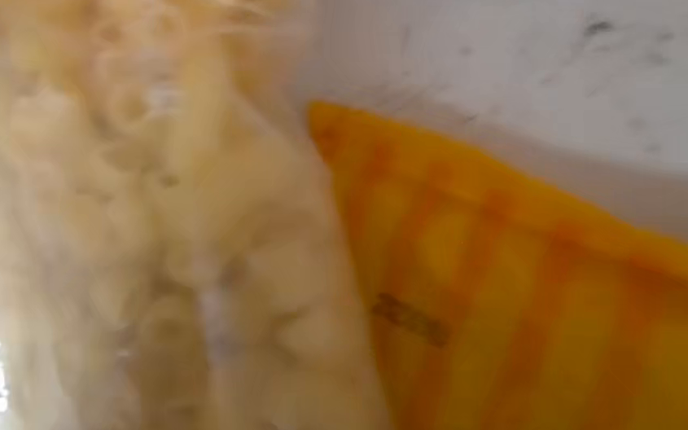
Ranking point (388, 83) and point (569, 225) by depth, the farther comes out as point (388, 83).
Ranking point (62, 418) and point (584, 272) by depth, the farther comes out as point (584, 272).
Point (404, 217) lies at roughly 12 cm from the camera.
Seen from the camera, point (557, 252) lies at a depth of 11 cm.
The distance between the camera and point (550, 423) comes out to 10 cm.
